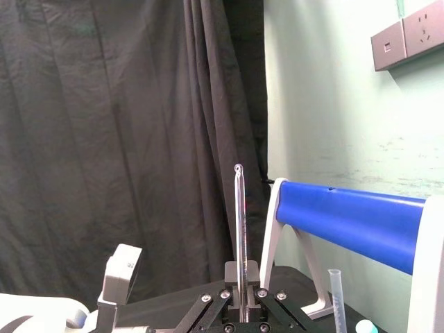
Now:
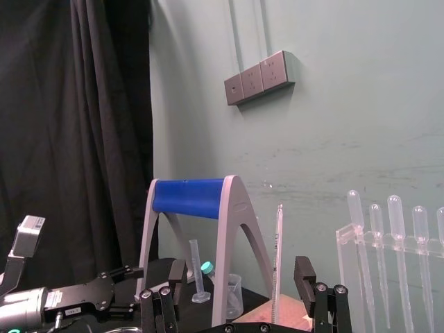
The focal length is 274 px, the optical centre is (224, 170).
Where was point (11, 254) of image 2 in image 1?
[101, 300]
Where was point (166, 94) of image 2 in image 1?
[283, 66]
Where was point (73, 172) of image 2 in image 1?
[187, 158]
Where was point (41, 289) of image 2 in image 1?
[145, 328]
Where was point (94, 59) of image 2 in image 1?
[205, 32]
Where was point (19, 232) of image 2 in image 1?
[106, 275]
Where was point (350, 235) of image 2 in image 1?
out of view
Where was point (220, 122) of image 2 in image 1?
[359, 95]
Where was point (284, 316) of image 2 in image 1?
out of view
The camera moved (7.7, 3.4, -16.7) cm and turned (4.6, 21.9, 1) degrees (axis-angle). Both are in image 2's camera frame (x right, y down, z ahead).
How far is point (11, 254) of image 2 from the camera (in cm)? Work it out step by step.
In image 1: (101, 300)
Lens distortion: small
With the camera's turn undone = (101, 300) rotated by (-4.6, -21.9, -1) degrees = (-70, 381)
Disparity in y = 381 - 254 = 127 px
Pixels from centre = 381 - 170 = 211 px
Depth = (focal length * move down - pixels from centre * move ahead) / disparity = (274 * 3.4 - 211 * (-16.7)) / 127 = (931.6 - (-3523.7)) / 127 = 4455.3 / 127 = 35.1 cm
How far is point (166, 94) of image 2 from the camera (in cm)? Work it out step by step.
In image 1: (283, 66)
Lens distortion: small
With the camera's turn undone = (283, 66) rotated by (-4.6, -21.9, -1) degrees = (175, 91)
Disparity in x = 175 - 166 = 9 px, too small to triangulate
Estimated depth: about 134.4 cm
